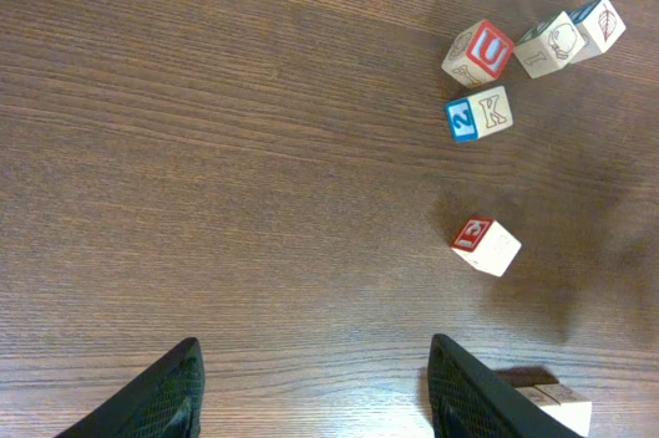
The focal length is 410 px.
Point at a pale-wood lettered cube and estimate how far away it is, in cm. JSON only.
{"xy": [548, 46], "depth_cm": 29.1}
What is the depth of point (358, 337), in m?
0.300
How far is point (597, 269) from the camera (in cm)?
35.2
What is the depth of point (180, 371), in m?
0.080
